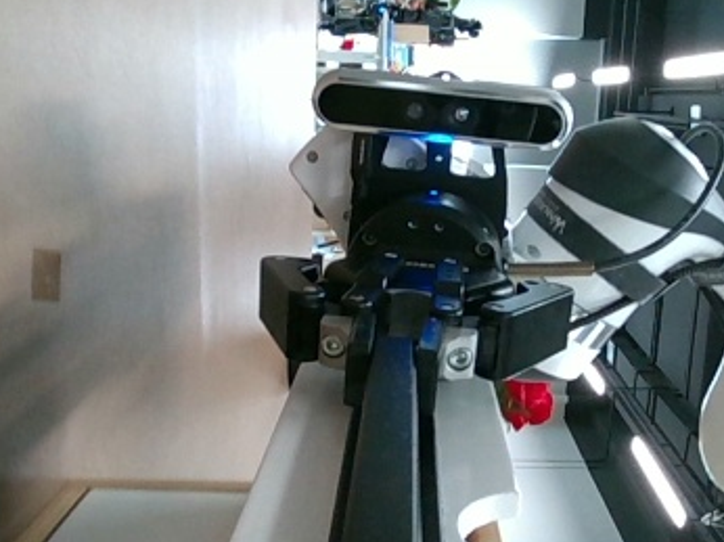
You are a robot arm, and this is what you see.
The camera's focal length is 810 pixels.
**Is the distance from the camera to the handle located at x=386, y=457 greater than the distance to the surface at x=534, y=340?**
No.

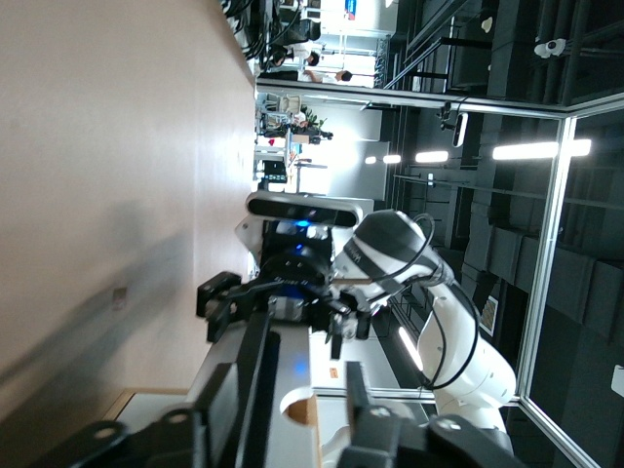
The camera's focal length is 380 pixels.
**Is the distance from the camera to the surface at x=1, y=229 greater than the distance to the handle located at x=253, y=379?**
Yes.

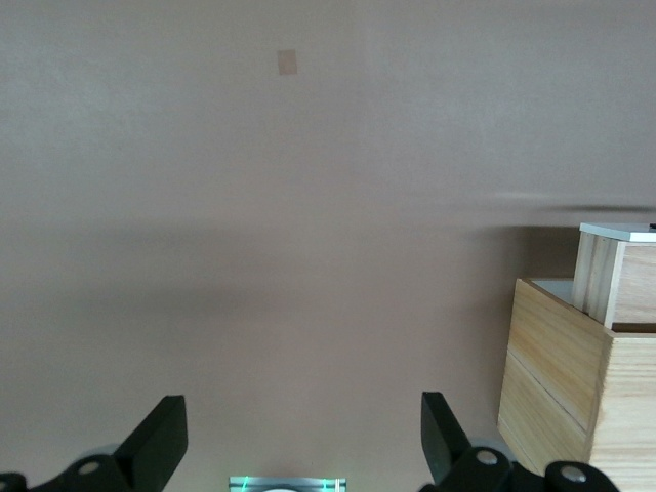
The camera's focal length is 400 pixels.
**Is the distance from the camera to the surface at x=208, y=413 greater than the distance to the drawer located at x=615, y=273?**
Yes.

